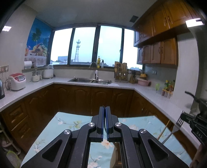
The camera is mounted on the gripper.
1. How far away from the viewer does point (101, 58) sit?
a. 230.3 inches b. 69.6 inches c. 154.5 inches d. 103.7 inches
b. 69.6 inches
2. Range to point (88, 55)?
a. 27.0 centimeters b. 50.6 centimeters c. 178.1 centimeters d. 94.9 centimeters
c. 178.1 centimeters
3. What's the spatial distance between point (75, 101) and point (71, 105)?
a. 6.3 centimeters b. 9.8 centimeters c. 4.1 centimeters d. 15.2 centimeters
b. 9.8 centimeters
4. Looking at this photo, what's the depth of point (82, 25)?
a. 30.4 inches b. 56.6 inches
b. 56.6 inches
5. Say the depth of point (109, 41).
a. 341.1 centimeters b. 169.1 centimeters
b. 169.1 centimeters
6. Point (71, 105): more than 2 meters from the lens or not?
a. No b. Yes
a. No
